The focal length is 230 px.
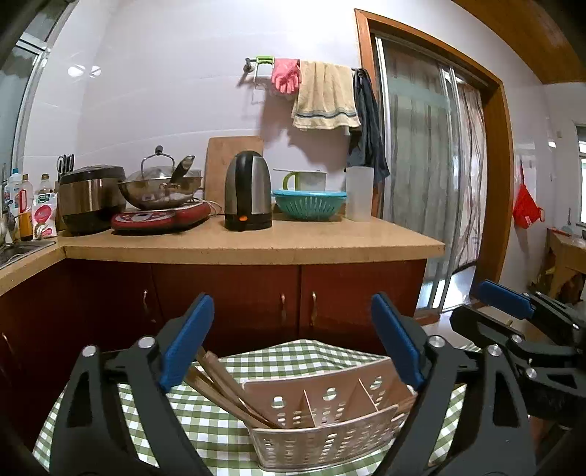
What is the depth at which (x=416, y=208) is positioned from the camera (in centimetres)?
142.7

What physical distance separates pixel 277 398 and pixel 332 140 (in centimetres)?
105.0

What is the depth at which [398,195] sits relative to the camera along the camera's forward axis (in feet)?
4.570

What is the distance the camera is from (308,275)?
20.53 inches

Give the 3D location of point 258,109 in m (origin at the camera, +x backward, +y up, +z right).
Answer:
(-0.936, 0.598, -0.161)

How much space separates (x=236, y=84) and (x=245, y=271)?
3.020ft

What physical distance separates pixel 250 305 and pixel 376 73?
1398mm

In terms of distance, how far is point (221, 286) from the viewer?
503mm

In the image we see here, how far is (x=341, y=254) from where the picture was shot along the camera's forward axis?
501 mm

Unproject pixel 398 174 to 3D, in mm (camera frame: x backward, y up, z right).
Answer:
(-1361, 413, 710)

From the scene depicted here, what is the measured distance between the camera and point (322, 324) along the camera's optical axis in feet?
1.846

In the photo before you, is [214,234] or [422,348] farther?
[214,234]

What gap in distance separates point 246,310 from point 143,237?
1.163ft

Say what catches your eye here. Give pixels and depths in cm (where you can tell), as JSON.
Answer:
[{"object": "kitchen counter", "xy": [256, 241], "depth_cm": 53.3}, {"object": "green-checked tablecloth", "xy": [219, 432]}, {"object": "kettle", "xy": [248, 190], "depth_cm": 61.2}, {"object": "wok", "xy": [160, 186], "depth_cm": 59.1}, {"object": "pale perforated utensil holder", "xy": [329, 414], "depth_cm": 21.4}, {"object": "rice cooker", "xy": [92, 198]}]

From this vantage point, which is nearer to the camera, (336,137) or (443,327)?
(336,137)

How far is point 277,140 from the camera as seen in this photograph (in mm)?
981

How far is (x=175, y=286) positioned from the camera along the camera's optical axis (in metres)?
0.490

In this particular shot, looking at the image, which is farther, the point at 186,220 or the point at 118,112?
the point at 118,112
